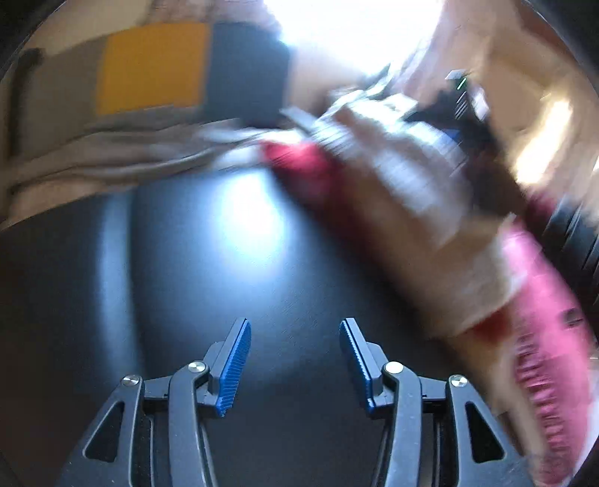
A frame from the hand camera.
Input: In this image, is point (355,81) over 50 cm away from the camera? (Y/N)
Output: Y.
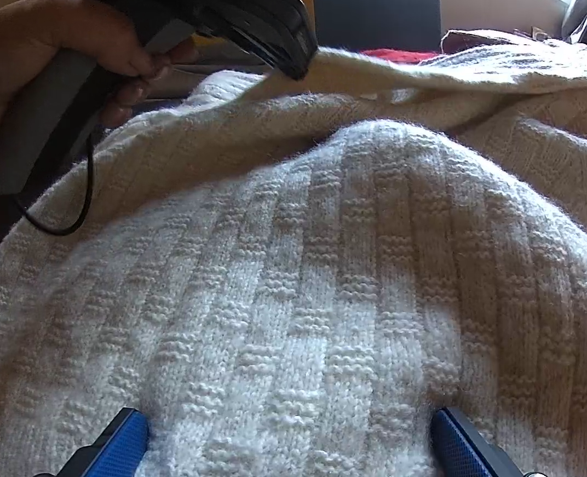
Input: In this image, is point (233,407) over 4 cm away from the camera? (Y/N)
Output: Y.
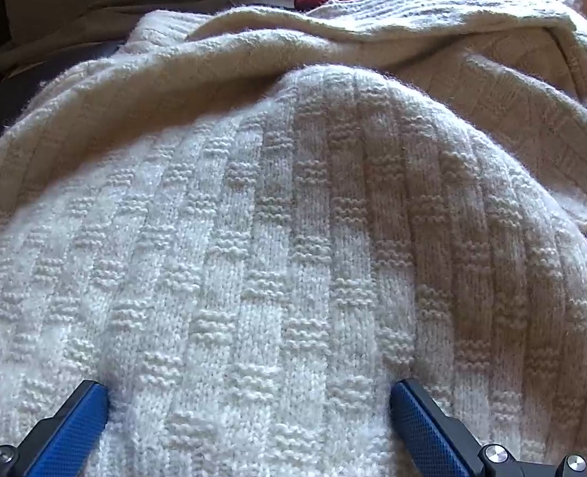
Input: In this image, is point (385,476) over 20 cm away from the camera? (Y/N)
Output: N.
